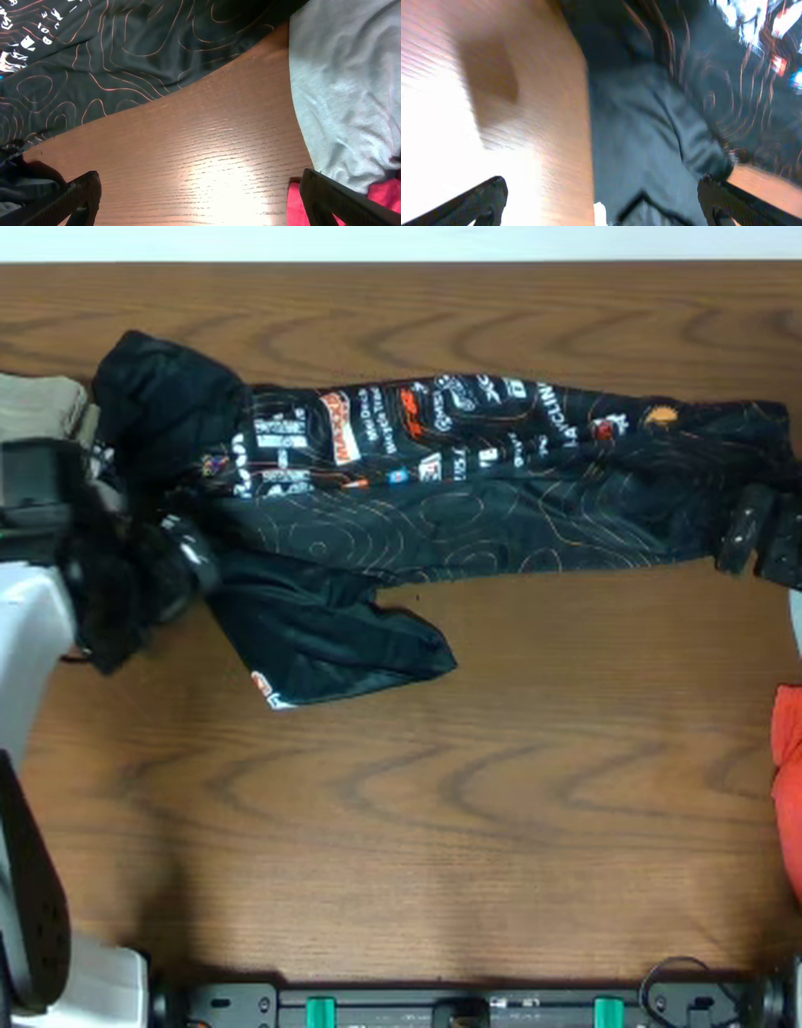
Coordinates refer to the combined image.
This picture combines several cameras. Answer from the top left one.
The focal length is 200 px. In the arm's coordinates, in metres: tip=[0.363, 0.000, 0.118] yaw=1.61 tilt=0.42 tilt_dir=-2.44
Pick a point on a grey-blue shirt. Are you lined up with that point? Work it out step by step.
Grey-blue shirt: pixel (344, 82)
Where the gripper would land: (231, 133)
Gap right in the picture ≈ 0.102 m
Gap up in the picture ≈ 0.054 m
Picture right, in the arm's axes = (cos(yaw), sin(yaw)) = (cos(1.61), sin(1.61)) = (-0.039, 0.999)
Picture up, in the arm's axes = (-sin(yaw), cos(yaw)) = (-0.999, -0.039)
Move = gap right * picture right + gap up * picture up = 0.102 * (-0.039, 0.999) + 0.054 * (-0.999, -0.039) = (-0.058, 0.100) m
Target = tip + move = (0.363, 0.000) + (-0.058, 0.100) = (0.305, 0.100) m
Distance to move = sqrt((-0.058)^2 + 0.100^2) = 0.116 m
Lined up (within 0.02 m)? 0.116 >= 0.02, so no
